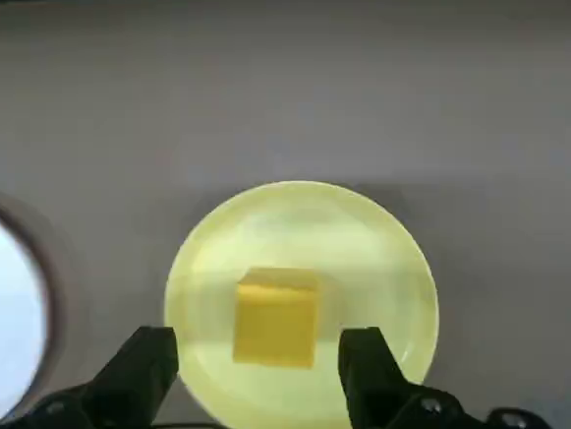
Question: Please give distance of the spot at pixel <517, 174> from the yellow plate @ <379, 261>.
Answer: 11.3cm or so.

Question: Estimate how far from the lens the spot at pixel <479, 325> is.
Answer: The depth is 27.0cm.

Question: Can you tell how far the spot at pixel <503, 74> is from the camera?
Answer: I'd say 26.0cm.

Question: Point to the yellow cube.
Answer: <275, 318>

